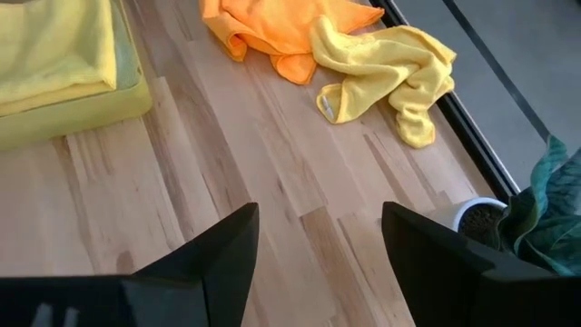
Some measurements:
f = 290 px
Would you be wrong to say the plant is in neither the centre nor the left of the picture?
no
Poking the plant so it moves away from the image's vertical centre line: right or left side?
left
